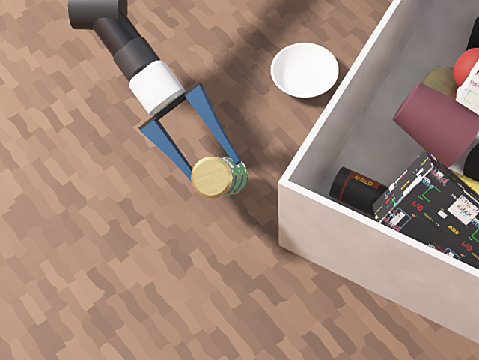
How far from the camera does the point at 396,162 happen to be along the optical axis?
1.267 metres

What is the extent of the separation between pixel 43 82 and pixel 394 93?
21.48 inches

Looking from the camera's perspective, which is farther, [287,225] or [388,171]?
[388,171]

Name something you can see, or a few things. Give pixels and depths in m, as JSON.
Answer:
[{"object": "cup", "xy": [438, 123], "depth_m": 1.145}, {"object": "bottle", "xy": [356, 190], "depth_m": 1.196}]

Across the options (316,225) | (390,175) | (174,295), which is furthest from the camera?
(390,175)

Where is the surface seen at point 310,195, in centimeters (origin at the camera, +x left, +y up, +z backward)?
(-8.5, -1.8, -105.4)

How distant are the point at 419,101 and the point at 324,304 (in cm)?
29.5

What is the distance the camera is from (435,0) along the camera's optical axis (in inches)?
55.84

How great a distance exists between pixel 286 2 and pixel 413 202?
50.7cm

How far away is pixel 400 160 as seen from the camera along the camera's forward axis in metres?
1.268

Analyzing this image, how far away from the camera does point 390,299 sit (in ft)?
3.810

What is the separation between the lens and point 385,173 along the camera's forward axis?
4.127 ft

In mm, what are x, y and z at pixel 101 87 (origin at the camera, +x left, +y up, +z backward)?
(215, 144, -1363)

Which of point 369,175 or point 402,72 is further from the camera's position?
point 402,72

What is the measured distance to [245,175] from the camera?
3.939 feet

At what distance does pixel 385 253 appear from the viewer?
3.489 ft

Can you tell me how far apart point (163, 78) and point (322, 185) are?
0.278 metres

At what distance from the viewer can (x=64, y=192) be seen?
49.98 inches
